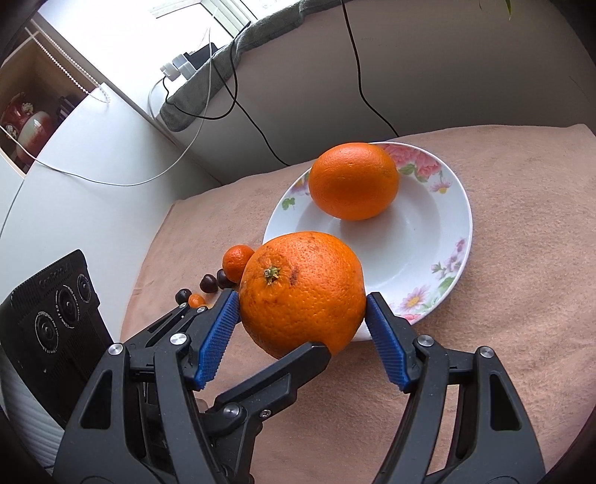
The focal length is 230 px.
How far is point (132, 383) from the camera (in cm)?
5.6
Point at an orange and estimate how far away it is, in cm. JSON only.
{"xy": [301, 291], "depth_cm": 10.2}
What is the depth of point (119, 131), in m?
0.387
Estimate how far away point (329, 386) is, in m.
0.146
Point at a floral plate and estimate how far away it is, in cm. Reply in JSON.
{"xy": [412, 251], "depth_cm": 16.1}
